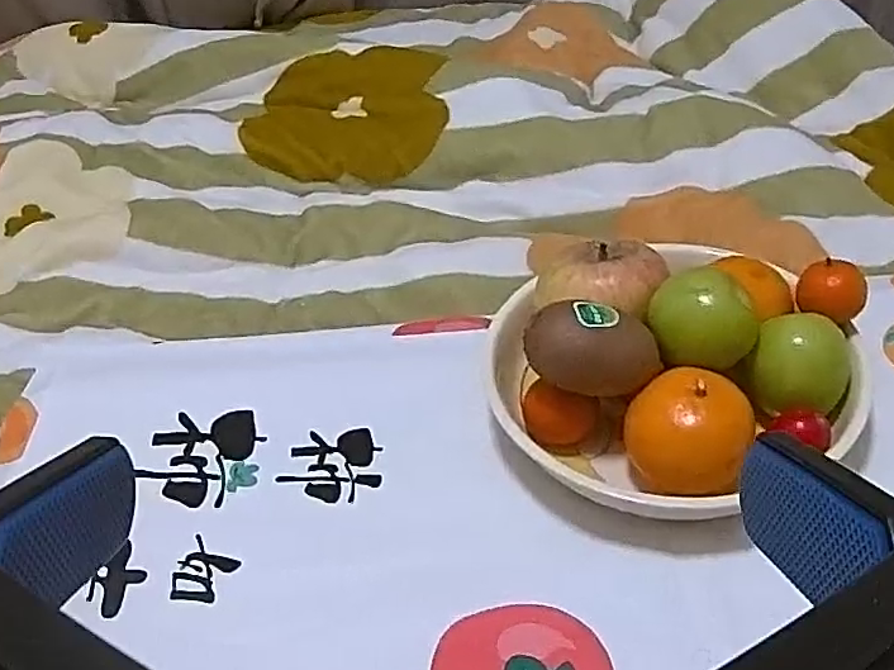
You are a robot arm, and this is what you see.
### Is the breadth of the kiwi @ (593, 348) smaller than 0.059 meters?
yep

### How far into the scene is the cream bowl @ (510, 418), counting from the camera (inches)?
17.4 inches

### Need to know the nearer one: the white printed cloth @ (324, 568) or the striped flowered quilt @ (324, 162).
the white printed cloth

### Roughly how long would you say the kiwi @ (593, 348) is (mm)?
63 millimeters

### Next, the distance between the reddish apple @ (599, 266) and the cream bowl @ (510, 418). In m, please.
0.090 meters

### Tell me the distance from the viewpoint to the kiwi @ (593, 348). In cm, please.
41.8 centimeters

